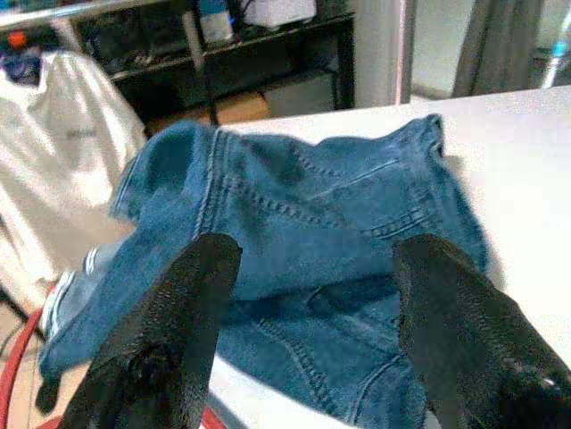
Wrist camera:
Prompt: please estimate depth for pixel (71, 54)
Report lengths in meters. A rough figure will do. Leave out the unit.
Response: 0.88

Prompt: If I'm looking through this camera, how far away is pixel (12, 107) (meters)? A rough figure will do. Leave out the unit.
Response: 0.80

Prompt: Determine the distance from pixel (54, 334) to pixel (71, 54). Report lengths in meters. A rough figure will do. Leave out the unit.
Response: 0.91

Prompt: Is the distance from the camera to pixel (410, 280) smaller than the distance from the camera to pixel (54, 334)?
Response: Yes.

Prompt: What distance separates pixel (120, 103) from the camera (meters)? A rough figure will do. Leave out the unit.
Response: 0.97

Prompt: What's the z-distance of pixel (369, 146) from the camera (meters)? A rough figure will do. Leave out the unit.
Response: 0.37

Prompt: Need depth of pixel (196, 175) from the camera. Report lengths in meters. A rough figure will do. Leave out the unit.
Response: 0.21

